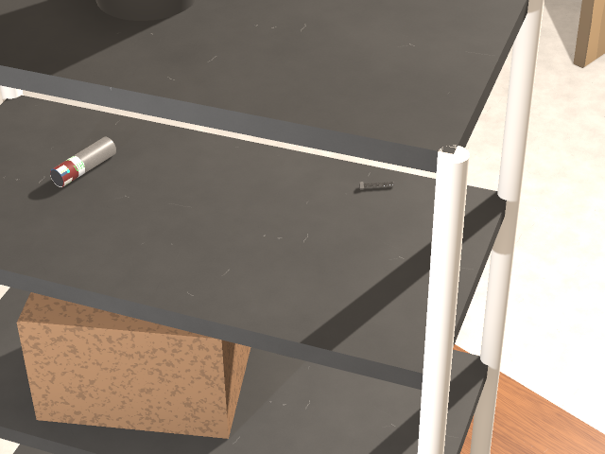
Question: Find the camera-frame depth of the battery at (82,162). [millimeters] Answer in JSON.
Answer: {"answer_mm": 877}

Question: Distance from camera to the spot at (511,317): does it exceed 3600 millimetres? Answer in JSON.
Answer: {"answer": false}

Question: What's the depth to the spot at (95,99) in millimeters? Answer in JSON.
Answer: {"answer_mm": 693}

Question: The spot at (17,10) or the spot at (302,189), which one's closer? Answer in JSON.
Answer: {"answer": "spot at (17,10)"}

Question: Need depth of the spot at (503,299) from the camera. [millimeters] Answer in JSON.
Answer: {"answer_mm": 913}

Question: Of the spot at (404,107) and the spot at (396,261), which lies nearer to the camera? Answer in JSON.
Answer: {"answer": "spot at (404,107)"}

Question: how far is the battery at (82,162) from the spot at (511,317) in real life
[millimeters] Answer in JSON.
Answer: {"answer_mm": 2030}

